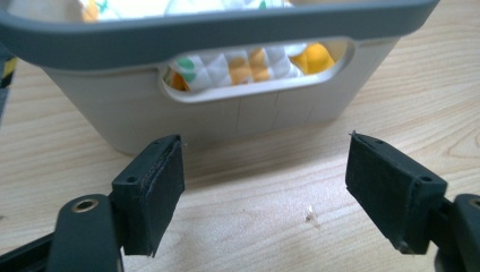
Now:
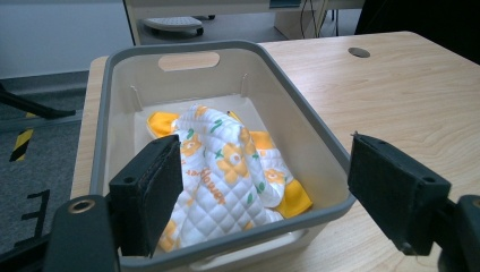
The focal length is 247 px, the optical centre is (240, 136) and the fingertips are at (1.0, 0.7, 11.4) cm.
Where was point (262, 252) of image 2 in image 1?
[277, 89]
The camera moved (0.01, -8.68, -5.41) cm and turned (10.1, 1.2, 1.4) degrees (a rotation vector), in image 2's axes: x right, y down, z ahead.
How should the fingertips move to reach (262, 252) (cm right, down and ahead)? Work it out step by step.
Match in image 1: (277, 89)
Lens distortion: small
Without the rotation = (277, 89) rotated by (-10.1, -1.2, -1.4) degrees = (270, 132)
Parallax in y = 132 - 252 = -120 px
Pixels from centre = 132 - 136 = -4 px
Depth = (focal length × move down - pixels from centre × move ahead) / parallax = (247 × (-8.68) - (-4) × (-5.41)) / (-120) = (-2143.96 - 21.64) / (-120) = -2165.6 / (-120) = 18.0 cm
Right of the camera = (x - centre x) × depth / focal length = (262 - 240) × 18.0 / 247 = 1.6 cm
Down from the camera = (y - centre y) × depth / focal length = (252 - 136) × 18.0 / 247 = 8.5 cm
Offset = (right, down, depth) - fingertips = (1.6, 8.5, 18.0) - (1.0, 0.7, 11.4) = (0.6, 7.8, 6.6) cm
If I closed now, would that point be between the fingertips? no
